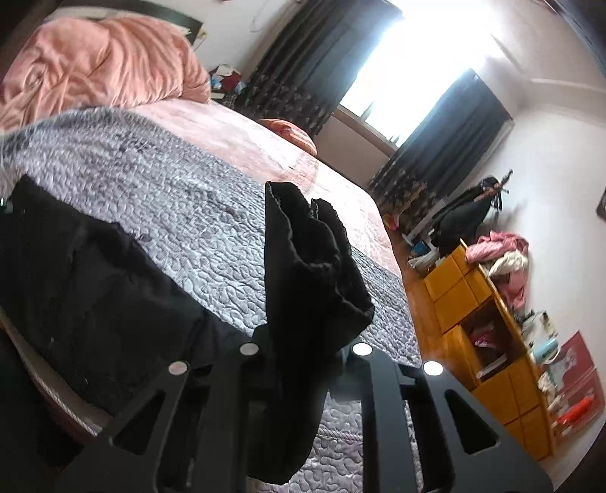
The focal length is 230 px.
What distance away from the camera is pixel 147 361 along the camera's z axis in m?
0.21

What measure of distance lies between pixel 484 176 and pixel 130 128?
12.713 ft

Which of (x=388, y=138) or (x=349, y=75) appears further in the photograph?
(x=388, y=138)

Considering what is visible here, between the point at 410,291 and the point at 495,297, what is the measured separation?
2.892ft

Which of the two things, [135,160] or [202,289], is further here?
[135,160]

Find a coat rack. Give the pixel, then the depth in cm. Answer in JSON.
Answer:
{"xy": [477, 204], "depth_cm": 201.8}

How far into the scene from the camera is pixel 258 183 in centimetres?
72.9

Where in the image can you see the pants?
[311, 273]

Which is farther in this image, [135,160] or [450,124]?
[450,124]

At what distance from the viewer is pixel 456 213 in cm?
213.0

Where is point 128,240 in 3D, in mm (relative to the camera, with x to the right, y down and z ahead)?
(-271, -13, 284)

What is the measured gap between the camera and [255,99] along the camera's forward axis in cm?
270.3

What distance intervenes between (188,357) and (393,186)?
11.062 feet

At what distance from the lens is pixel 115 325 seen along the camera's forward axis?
0.682 feet

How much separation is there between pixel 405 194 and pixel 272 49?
9.393 ft

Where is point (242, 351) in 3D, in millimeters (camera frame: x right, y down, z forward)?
(-23, 38, 78)

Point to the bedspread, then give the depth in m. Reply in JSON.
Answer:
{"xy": [181, 197], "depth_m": 0.464}

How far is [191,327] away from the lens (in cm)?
27.3

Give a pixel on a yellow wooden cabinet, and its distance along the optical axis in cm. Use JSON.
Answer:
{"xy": [492, 330], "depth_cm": 132.4}

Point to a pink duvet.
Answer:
(94, 72)

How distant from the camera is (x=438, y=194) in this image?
3077 millimetres

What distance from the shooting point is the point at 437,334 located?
1669 millimetres
